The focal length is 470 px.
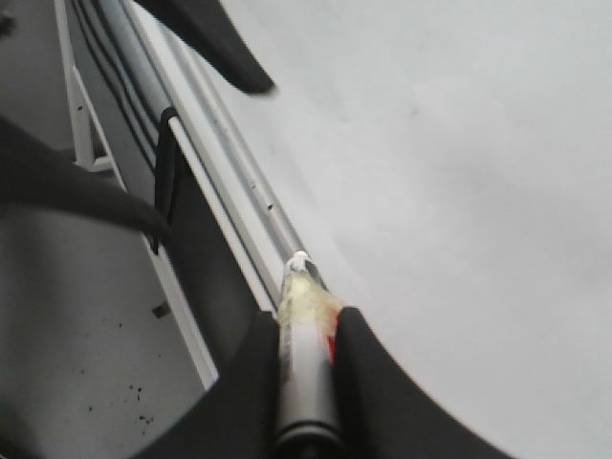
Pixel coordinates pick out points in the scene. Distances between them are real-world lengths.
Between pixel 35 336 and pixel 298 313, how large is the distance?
106.4 centimetres

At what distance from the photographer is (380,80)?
0.194 meters

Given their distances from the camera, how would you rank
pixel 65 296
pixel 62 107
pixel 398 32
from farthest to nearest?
1. pixel 65 296
2. pixel 62 107
3. pixel 398 32

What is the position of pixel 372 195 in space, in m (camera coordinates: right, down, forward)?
(0.029, -0.011, 0.218)

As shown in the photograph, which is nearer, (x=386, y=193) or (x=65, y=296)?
(x=386, y=193)

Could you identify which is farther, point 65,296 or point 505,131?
point 65,296

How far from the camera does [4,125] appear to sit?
0.116m

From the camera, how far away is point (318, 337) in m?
0.110

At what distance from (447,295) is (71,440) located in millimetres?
965

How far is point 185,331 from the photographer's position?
650mm

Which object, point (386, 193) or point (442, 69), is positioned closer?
point (442, 69)

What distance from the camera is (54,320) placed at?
1.021 metres

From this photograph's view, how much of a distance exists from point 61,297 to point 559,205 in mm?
1120

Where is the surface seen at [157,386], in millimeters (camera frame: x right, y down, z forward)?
(-328, 360, 1014)

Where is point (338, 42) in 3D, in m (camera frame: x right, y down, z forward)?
(0.013, -0.079, 0.210)

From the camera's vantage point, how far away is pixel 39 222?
3.711 ft

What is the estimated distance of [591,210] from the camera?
13.7cm

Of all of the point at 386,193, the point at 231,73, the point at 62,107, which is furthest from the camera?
the point at 62,107

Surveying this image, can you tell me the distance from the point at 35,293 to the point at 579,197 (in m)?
1.144

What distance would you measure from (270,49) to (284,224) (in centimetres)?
10.6

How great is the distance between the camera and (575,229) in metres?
0.142

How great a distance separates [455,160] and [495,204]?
0.87 inches

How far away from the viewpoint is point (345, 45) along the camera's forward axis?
0.677 feet
